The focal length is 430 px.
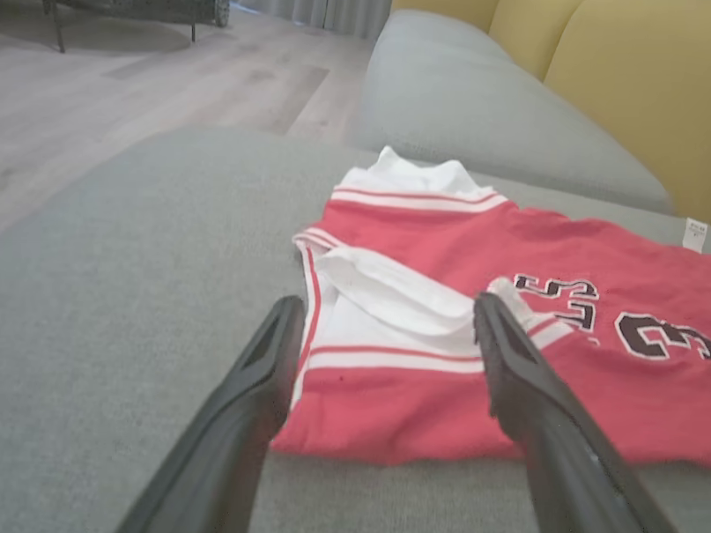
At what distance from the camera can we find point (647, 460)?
8.23 inches

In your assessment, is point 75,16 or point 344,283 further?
point 75,16

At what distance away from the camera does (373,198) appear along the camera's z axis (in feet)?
1.149

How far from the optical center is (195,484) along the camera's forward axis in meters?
0.064

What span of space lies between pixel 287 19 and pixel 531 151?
311.8 cm

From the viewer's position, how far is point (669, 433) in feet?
0.719

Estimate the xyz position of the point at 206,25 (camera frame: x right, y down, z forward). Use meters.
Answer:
(-0.877, -1.413, 2.485)

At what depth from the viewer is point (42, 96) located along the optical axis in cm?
134.7

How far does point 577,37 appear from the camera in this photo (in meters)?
1.270

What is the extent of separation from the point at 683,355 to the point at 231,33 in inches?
109.32

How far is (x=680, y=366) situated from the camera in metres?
0.253

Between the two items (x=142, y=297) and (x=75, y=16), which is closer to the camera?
(x=142, y=297)

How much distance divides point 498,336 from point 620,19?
1357 millimetres

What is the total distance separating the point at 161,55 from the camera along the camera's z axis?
1.861 meters

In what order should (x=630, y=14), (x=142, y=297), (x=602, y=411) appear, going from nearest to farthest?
(x=602, y=411) < (x=142, y=297) < (x=630, y=14)

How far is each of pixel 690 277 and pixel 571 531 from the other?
0.393 metres

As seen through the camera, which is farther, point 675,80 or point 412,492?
point 675,80

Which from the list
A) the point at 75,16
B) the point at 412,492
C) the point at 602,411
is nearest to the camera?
the point at 412,492

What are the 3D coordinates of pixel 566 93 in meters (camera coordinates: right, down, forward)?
(0.658, -0.538, 1.271)

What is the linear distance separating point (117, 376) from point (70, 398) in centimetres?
2.1

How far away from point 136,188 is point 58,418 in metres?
0.210

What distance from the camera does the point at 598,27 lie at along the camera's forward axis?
1153mm

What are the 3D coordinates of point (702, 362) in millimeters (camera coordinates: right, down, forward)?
(219, 61, 258)
